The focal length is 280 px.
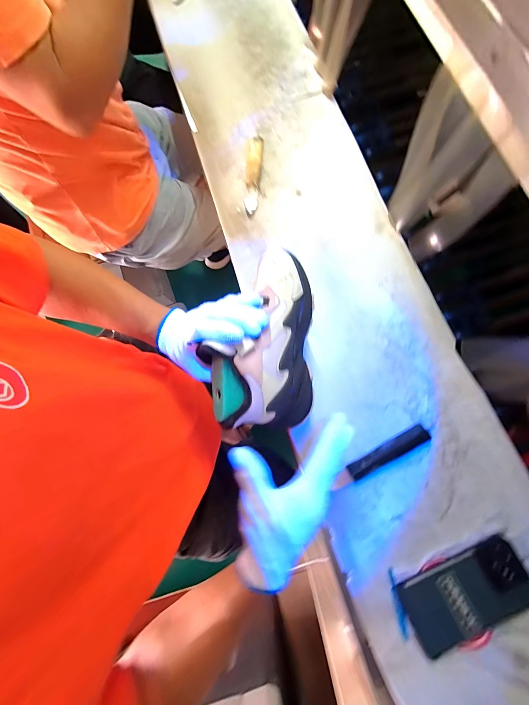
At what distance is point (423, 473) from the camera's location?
41.3 centimetres

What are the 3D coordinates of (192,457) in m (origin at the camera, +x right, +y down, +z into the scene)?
(-0.116, 0.169, 0.451)

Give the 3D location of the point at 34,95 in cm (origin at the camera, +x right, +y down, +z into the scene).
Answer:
(-32.0, -35.7, 39.0)

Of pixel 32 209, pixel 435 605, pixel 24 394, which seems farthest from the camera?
pixel 32 209

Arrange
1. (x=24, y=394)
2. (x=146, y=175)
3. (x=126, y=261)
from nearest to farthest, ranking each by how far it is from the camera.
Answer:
(x=24, y=394) → (x=146, y=175) → (x=126, y=261)

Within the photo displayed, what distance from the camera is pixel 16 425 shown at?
0.687 feet

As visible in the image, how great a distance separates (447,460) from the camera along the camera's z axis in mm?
416

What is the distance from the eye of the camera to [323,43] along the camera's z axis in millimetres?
556

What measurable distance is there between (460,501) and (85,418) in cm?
49.7

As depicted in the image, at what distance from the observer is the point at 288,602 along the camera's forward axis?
885mm

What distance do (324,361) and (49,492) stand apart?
1.202ft

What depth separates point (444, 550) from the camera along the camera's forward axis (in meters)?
0.383

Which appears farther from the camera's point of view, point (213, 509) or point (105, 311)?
point (213, 509)

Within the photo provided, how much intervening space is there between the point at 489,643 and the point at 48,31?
95.0 cm

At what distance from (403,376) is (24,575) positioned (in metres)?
0.470

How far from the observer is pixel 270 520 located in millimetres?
301

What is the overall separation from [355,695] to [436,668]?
0.147 metres

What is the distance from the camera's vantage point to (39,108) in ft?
1.355

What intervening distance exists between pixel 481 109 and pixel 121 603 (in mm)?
620

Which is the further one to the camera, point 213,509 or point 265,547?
point 213,509

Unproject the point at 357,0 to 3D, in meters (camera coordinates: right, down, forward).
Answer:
(0.145, -0.553, 0.446)

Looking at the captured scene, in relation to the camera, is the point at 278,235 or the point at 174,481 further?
the point at 278,235

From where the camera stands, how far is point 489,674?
0.326 m
